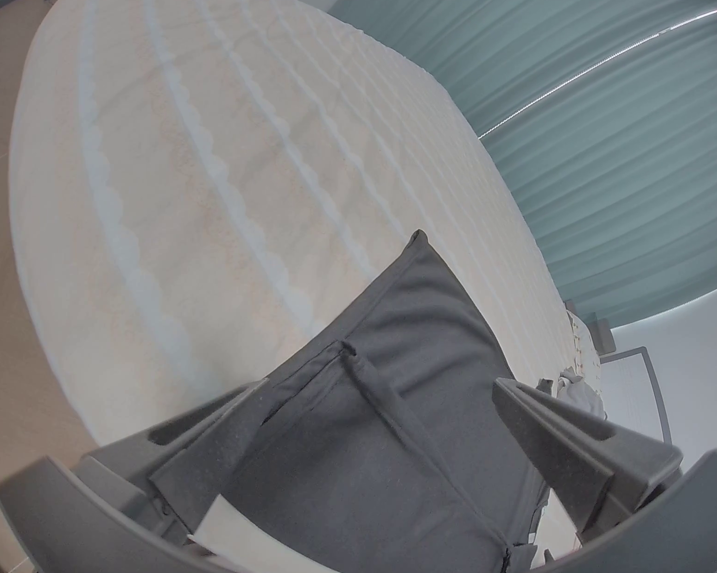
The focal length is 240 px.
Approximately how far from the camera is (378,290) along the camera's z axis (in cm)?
21.1

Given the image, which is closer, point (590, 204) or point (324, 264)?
point (324, 264)

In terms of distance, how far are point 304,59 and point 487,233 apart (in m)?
0.489

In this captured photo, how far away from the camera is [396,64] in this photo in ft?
1.856

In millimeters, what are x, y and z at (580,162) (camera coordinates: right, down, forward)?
(1317, -725, 965)

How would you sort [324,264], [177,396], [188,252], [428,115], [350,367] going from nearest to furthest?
[177,396] → [188,252] → [350,367] → [324,264] → [428,115]

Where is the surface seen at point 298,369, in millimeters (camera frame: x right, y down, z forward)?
(-38, 53, 150)

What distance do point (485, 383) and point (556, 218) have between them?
1561 mm

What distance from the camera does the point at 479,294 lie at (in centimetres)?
35.8

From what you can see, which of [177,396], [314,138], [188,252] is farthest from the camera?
[314,138]

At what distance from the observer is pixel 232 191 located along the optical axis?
0.156 m

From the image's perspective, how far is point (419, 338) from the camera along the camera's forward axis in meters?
0.221

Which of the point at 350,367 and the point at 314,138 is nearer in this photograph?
the point at 350,367

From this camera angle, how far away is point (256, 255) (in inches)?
6.20

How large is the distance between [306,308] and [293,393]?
58mm

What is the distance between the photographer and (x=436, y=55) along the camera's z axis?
3.640 ft

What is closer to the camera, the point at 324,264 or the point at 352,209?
the point at 324,264

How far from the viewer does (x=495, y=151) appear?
1245 mm

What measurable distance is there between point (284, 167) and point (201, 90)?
0.355 feet

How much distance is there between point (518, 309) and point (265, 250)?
1.774 feet

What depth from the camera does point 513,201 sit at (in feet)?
3.331

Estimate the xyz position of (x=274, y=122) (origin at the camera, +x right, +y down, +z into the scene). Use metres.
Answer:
(-0.084, -0.154, 0.195)

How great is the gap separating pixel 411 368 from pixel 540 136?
164.5 cm
